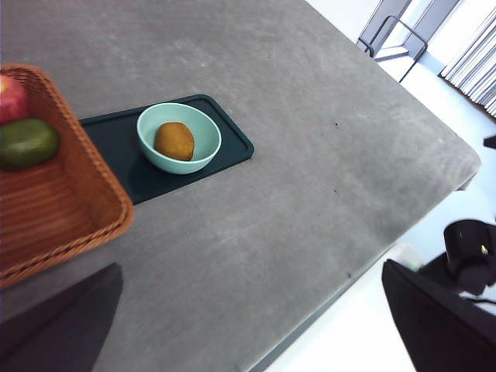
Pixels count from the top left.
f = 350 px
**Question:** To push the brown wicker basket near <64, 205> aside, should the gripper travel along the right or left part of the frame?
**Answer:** Left

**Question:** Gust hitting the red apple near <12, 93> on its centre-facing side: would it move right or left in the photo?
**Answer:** Left

